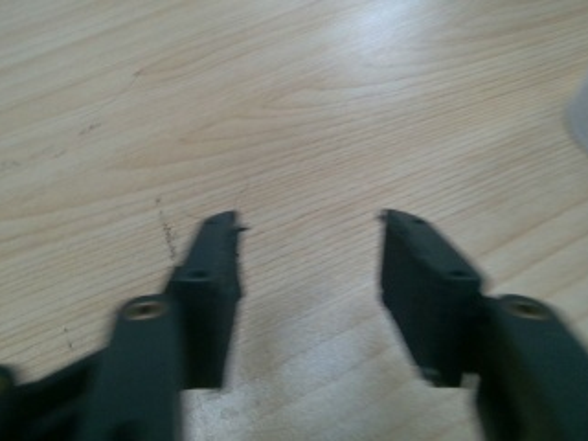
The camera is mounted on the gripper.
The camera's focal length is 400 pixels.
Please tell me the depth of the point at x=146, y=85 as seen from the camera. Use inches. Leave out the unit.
7.6
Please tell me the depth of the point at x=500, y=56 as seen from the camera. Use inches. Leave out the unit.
7.4
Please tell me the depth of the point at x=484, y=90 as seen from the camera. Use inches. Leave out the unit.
7.0
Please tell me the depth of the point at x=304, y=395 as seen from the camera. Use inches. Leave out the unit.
4.8
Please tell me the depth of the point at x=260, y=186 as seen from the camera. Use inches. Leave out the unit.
6.3
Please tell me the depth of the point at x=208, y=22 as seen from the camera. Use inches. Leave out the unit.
8.4
